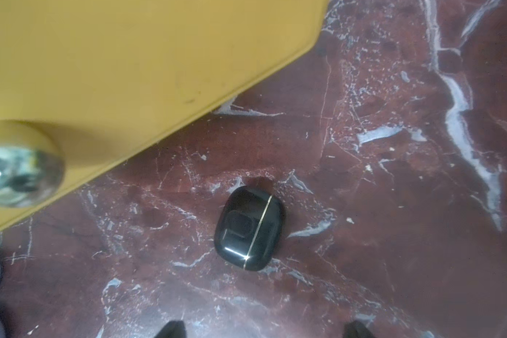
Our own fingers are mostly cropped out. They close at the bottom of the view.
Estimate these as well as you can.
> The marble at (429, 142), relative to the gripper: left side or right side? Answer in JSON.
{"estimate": "right"}
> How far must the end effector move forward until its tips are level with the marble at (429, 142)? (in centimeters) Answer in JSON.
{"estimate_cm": 12.0}
